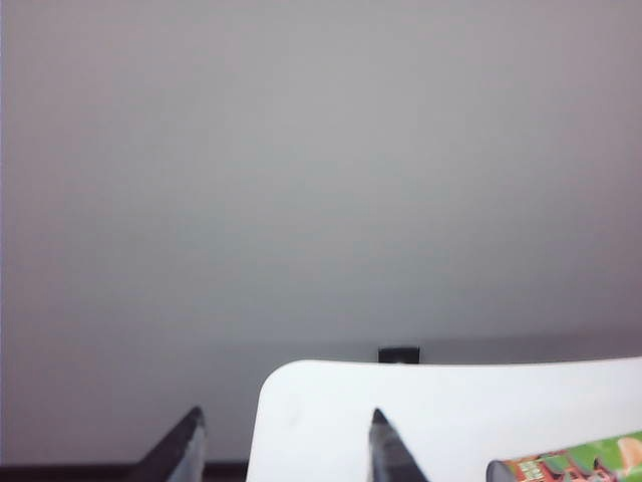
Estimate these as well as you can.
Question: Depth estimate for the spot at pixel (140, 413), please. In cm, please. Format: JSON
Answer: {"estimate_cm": 109.1}

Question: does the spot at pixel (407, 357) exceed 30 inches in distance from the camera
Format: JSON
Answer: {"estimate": true}

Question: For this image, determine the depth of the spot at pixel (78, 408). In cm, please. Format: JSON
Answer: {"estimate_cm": 108.5}

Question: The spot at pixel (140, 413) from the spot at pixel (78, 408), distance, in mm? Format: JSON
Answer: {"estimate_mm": 146}

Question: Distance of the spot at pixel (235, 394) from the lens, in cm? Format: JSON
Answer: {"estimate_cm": 105.3}

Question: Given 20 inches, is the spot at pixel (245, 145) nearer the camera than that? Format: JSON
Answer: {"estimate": false}

